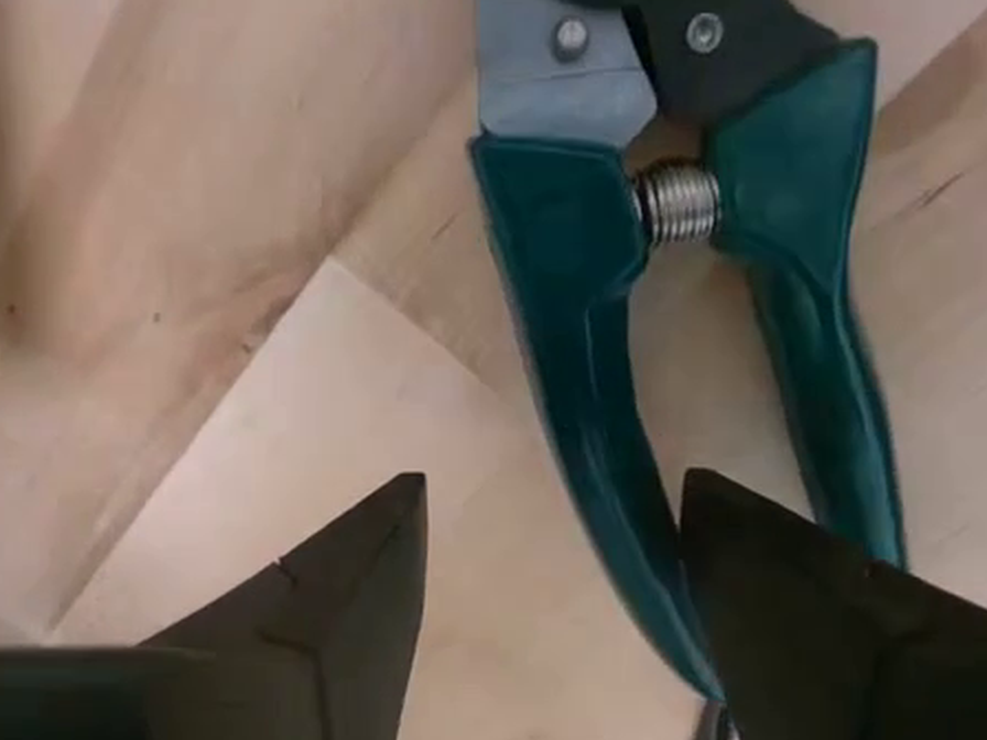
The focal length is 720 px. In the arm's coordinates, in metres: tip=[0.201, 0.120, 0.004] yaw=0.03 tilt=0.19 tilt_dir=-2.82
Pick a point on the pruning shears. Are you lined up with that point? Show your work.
Pruning shears: pixel (580, 271)
Spot straight below the gripper: (560, 501)
Gap right in the image ≈ 0.002 m
Gap up in the image ≈ 0.037 m
Image right, in the arm's axes = (cos(yaw), sin(yaw)) = (cos(0.03), sin(0.03)) = (1.000, 0.030)
Image up, in the arm's axes = (-sin(yaw), cos(yaw)) = (-0.030, 1.000)
Move = gap right · image right + gap up · image up = 0.002 · (1.000, 0.030) + 0.037 · (-0.030, 1.000) = (0.001, 0.037) m
New position = tip + move = (0.201, 0.120) + (0.001, 0.037) = (0.202, 0.157) m
Length of the move = √(0.001² + 0.037²) = 0.037 m
Lined up (within 0.02 m)? 0.037 ≥ 0.02, so no
